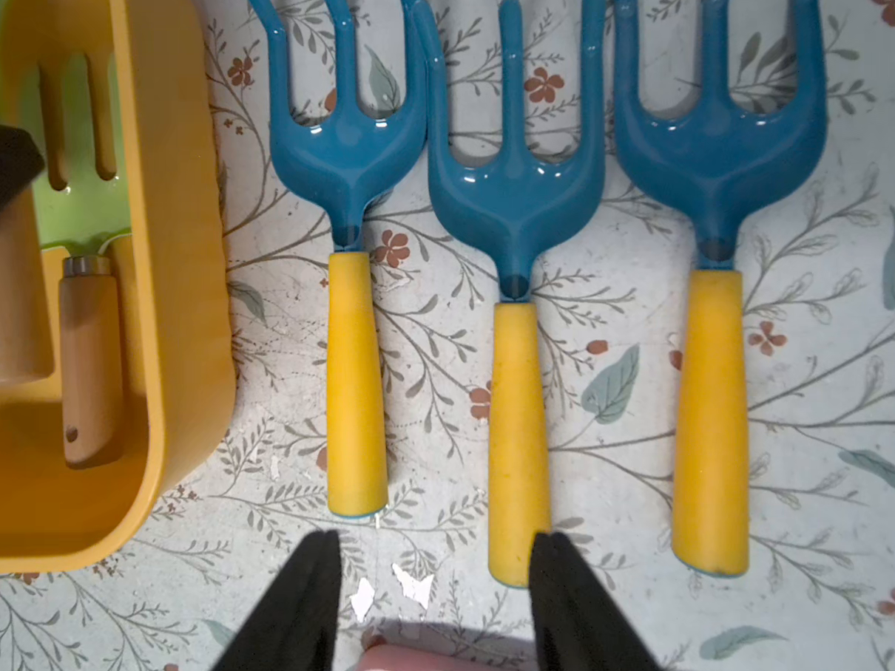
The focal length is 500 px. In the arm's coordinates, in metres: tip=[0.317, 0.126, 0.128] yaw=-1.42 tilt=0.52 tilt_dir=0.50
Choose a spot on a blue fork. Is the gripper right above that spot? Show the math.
Blue fork: at (340, 159)
Going straight down, the gripper lands at: (496, 419)
Gap right in the picture: about -0.070 m
Gap up in the picture: about 0.102 m
Picture right, in the arm's axes = (cos(yaw), sin(yaw)) = (cos(-1.42), sin(-1.42)) = (0.150, -0.989)
Picture up, in the arm's axes = (-sin(yaw), cos(yaw)) = (0.989, 0.150)
Move = gap right * picture right + gap up * picture up = -0.070 * (0.150, -0.989) + 0.102 * (0.989, 0.150) = (0.090, 0.085) m
Target = tip + move = (0.317, 0.126) + (0.090, 0.085) = (0.407, 0.211) m
Length of the move = sqrt(0.090^2 + 0.085^2) = 0.124 m
Lined up (within 0.02 m)? 0.124 >= 0.02, so no
